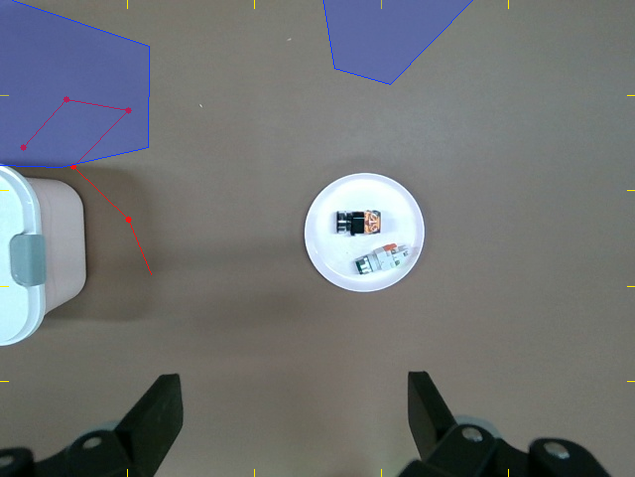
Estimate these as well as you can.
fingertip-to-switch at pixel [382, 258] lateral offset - 109 millimetres right
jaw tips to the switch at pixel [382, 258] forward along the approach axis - 415 millimetres
